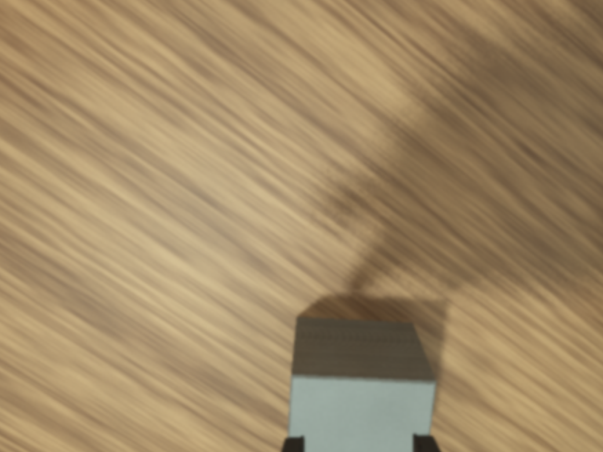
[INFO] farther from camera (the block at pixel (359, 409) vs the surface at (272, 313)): the surface at (272, 313)
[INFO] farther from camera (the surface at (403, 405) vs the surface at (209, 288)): the surface at (209, 288)
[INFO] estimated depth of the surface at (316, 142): 20 cm
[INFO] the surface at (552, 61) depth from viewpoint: 19 cm
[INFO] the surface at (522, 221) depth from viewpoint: 21 cm
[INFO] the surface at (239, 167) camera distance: 21 cm
